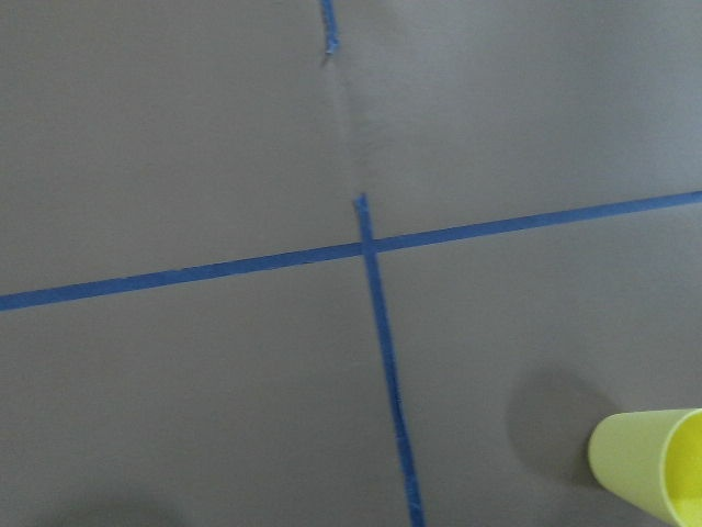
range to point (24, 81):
13.5 inches
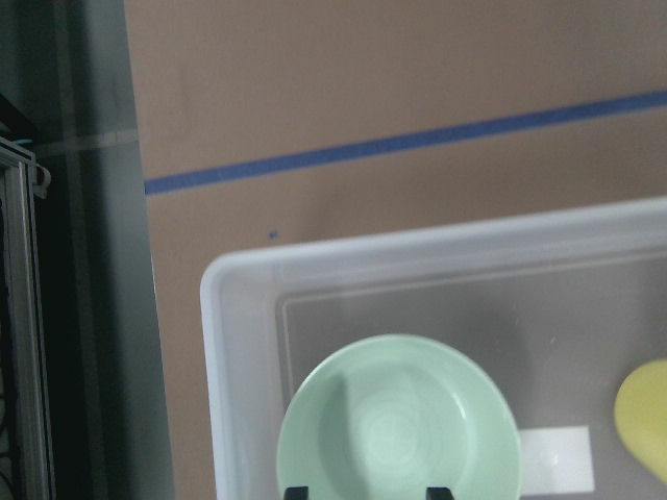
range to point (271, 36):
12.7 inches
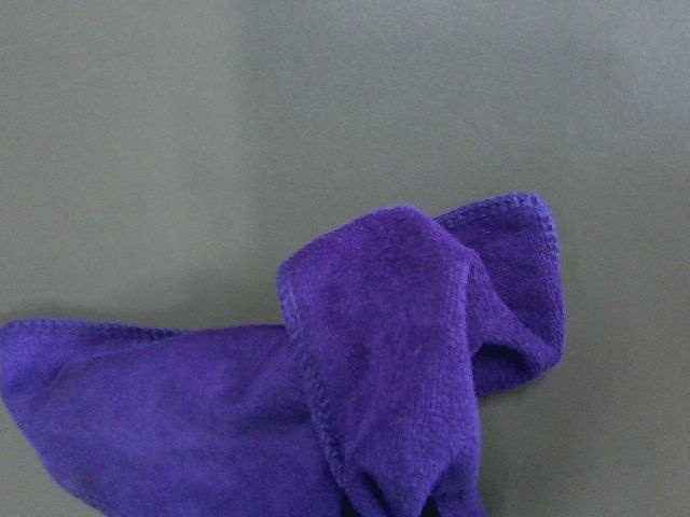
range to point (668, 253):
6.8 inches
